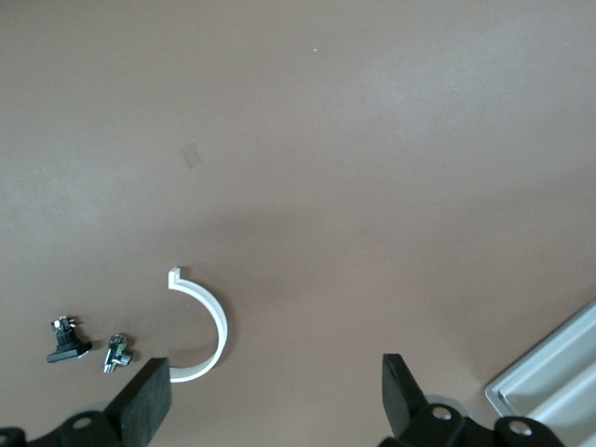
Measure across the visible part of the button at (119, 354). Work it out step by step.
Physical size ≈ 3.7 cm
Opposite edges: (108, 352), (133, 357)
Size in pixels = √((133 − 108)² + (357 − 352)²) = 25 px
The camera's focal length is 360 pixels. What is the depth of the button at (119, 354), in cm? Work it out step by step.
Distance from the camera = focal length × physical size / size in pixels = 360 × 3.7 / 25 = 53.3 cm
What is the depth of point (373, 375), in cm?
56.3
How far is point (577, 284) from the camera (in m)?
0.523
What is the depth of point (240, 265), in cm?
53.1
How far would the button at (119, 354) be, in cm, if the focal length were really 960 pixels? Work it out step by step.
Distance from the camera = focal length × physical size / size in pixels = 960 × 3.7 / 25 = 142.1 cm
